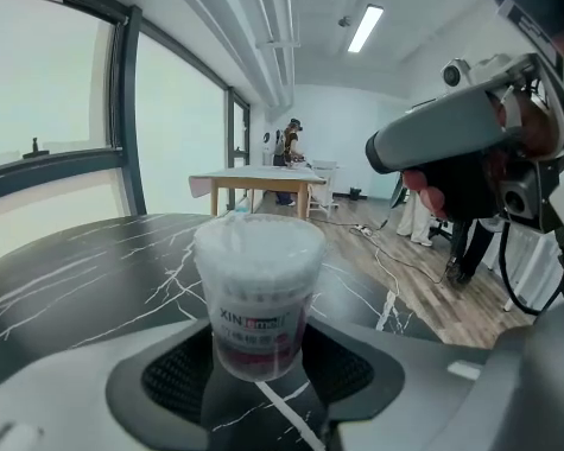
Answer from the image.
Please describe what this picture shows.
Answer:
A gripper's dark jaws are around a small labelled plastic container above a dark, white-veined surface, in a bright room with large windows, a wooden-legged table, people and other equipment in the background.
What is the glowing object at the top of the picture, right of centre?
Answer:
It is a rectangular ceiling light.
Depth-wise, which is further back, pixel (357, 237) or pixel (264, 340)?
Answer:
Pixel (357, 237) is farther.
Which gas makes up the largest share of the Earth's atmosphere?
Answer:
Nitrogen makes up the largest share of the Earth's atmosphere.
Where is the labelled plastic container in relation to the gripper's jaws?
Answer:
The container is between the two jaws of the gripper.
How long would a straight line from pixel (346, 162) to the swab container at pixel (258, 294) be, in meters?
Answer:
approx 4.42 m
